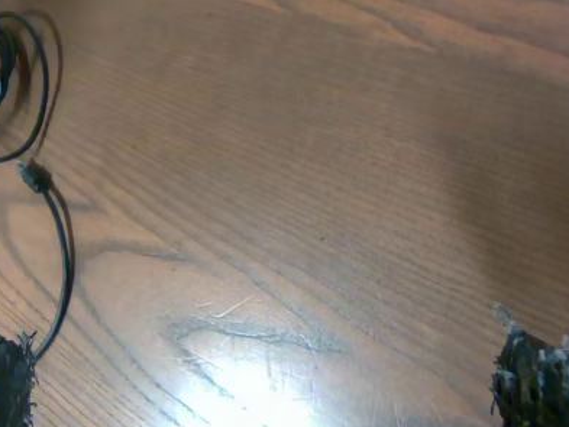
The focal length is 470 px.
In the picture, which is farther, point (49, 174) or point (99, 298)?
point (49, 174)

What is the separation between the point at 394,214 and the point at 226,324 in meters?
0.12

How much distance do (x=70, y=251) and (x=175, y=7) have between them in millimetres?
200

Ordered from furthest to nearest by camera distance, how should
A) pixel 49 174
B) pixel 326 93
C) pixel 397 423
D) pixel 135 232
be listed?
pixel 49 174, pixel 135 232, pixel 326 93, pixel 397 423

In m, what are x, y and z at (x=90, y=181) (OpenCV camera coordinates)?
(-0.146, -0.024, 0.342)

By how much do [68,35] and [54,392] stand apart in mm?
283

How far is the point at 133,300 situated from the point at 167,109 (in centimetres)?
13.7

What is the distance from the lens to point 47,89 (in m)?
0.38

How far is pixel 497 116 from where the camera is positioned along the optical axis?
0.877ft

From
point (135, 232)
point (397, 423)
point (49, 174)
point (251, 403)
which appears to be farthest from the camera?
point (49, 174)

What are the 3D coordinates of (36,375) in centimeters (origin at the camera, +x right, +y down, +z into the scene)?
(-18.0, 11.8, 32.8)

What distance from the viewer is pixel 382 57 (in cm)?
29.4

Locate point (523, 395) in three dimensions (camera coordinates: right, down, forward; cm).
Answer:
(4.4, 3.4, 9.0)

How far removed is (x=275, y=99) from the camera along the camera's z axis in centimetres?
31.0

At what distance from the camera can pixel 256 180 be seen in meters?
0.30

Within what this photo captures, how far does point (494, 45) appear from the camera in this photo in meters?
0.28

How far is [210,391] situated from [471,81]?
238mm

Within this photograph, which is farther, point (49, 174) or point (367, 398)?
point (49, 174)

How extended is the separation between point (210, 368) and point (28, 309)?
0.508ft

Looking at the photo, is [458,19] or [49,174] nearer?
[458,19]

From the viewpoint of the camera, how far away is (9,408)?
85 mm

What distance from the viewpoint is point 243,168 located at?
1.006 feet

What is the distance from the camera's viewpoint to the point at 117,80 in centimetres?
35.4
